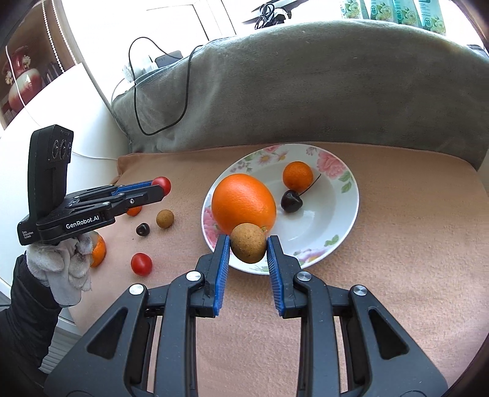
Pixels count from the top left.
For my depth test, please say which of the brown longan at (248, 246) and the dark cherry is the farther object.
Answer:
From the camera's viewpoint, the farther of the brown longan at (248, 246) and the dark cherry is the dark cherry.
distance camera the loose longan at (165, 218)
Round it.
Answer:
From the viewpoint of this photo, the loose longan at (165, 218) is 26 cm away.
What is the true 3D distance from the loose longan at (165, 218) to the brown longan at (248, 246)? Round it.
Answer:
The loose longan at (165, 218) and the brown longan at (248, 246) sit about 19 cm from each other.
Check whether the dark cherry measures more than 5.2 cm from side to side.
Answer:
No
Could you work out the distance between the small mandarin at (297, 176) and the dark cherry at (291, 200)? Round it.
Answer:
The distance from the small mandarin to the dark cherry is 3 cm.
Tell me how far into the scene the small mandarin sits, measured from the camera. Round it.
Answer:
The small mandarin is at a depth of 21 cm.
